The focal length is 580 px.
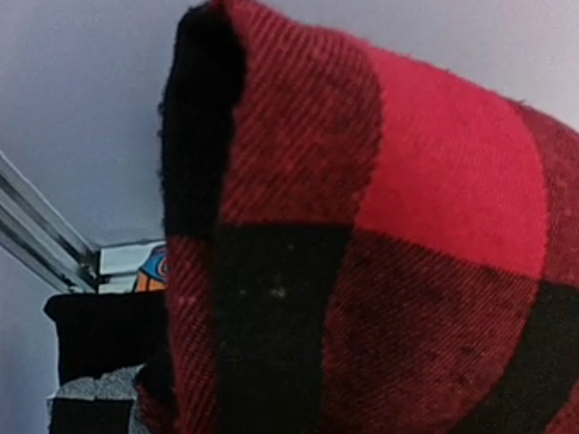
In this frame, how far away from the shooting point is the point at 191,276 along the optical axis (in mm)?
69

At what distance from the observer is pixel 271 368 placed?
71 millimetres

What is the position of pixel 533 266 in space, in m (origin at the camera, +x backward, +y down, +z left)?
(-0.096, 0.009, -0.043)

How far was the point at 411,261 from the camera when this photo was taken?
0.085 metres

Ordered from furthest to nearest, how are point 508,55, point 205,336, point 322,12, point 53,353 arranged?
point 53,353
point 508,55
point 322,12
point 205,336

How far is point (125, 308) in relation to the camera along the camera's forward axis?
0.864 feet

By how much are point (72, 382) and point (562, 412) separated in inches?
8.12

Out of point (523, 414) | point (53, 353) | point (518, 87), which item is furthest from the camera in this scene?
point (53, 353)

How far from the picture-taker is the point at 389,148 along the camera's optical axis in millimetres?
80

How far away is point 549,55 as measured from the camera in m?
0.276

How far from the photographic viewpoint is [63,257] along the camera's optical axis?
38.8 centimetres

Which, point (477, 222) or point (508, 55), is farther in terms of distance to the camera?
point (508, 55)

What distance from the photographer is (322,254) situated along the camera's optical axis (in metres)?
0.076

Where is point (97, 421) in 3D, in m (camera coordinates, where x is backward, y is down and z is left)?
(-0.218, 0.084, 0.077)

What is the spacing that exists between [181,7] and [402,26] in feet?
0.331

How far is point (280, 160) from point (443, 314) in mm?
40

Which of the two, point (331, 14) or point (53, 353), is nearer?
point (331, 14)

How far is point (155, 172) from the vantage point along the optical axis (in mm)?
341

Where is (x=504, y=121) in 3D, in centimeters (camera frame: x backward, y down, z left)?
(-9.6, -1.6, -3.8)

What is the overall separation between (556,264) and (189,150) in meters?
0.070

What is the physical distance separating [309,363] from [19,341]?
1.124 ft

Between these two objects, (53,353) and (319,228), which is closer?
(319,228)

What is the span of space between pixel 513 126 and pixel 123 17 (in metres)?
0.190
